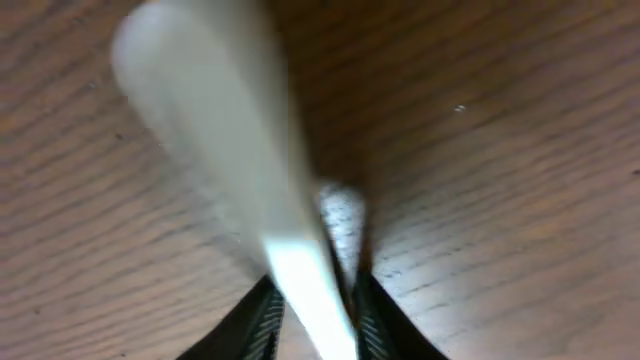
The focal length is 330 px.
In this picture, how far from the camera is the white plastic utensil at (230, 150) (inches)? ~2.9 inches
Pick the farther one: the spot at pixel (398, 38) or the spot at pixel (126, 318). the spot at pixel (126, 318)
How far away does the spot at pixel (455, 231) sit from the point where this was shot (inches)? ~3.3 inches
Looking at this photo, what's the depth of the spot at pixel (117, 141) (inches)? ~2.9 inches
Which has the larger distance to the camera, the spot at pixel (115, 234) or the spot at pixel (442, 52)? the spot at pixel (115, 234)
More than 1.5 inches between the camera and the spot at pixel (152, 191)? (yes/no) yes
